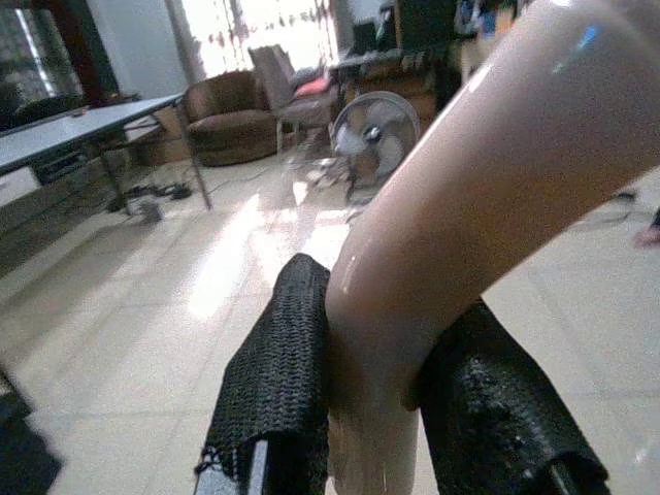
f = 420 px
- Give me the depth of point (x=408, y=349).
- 6.7 cm.
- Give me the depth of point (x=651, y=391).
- 89.8 cm.
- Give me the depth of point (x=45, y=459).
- 97.7 cm.
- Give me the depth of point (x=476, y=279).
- 6.2 cm.
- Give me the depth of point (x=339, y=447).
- 8.6 cm.
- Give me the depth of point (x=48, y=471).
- 97.3 cm.
